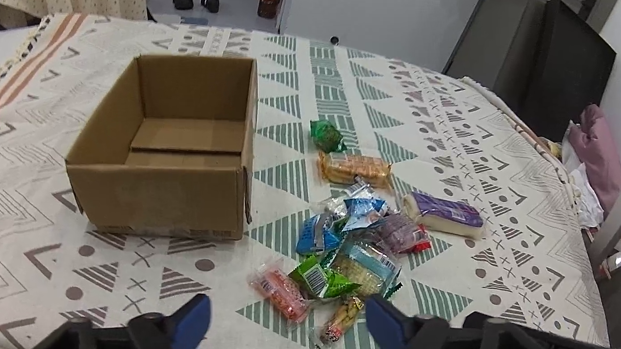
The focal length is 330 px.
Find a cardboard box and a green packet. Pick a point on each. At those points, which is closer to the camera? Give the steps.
Cardboard box: at (162, 156), depth: about 36.7 cm
Green packet: at (324, 283), depth: about 28.2 cm
Depths: 28.2 < 36.7
Closer: green packet
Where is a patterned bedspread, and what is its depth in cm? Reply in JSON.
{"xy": [20, 263], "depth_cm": 25.0}
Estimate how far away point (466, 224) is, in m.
0.378
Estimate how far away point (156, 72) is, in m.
0.357
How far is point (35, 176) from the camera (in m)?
0.316
